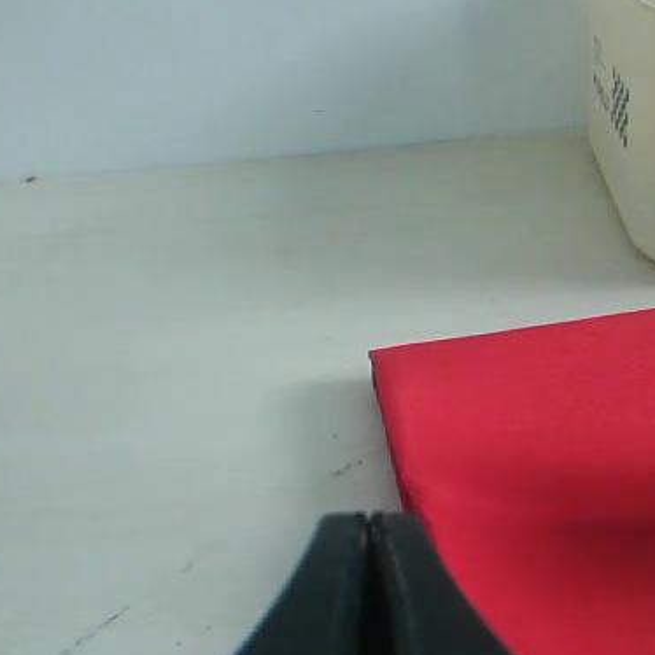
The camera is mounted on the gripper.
**Question:** Relative to my gripper, is the red cloth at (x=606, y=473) on the left or the right?
A: left
B: right
**Answer:** B

**Question:** How far forward, along the gripper's axis, is the red cloth from the tips of the jaws?
A: 43.8cm
B: 9.7cm
C: 20.6cm
**Answer:** C

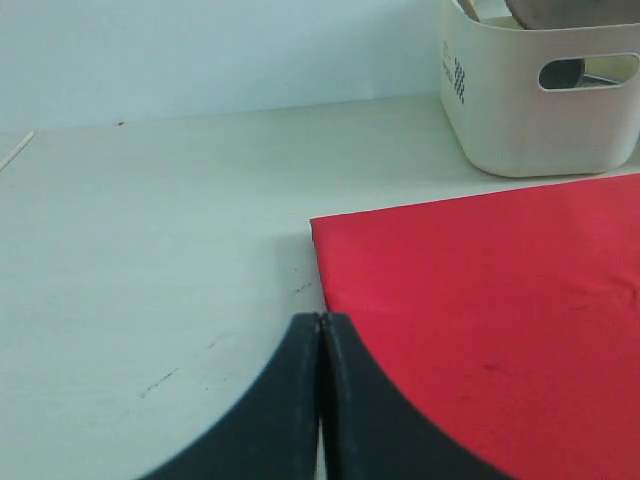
**Question:** Relative to my gripper, is the red cloth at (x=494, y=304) on the left or the right?
A: right
B: left
**Answer:** A

**Question:** How far forward, along the gripper's axis, is the red cloth from the tips of the jaws?
A: 34.2cm
B: 19.5cm
C: 11.2cm
**Answer:** B

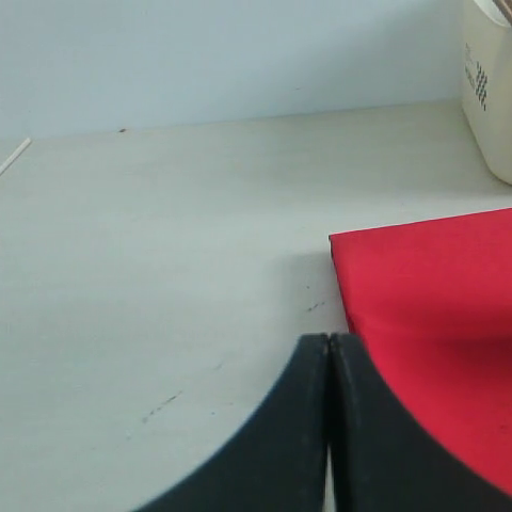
**Question:** Relative to my gripper, is the red cloth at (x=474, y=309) on the left or the right?
A: right
B: left
**Answer:** A

**Question:** How far forward, along the gripper's axis, is the red cloth from the tips of the jaws?
A: 20.6cm
B: 87.7cm
C: 42.5cm
**Answer:** A

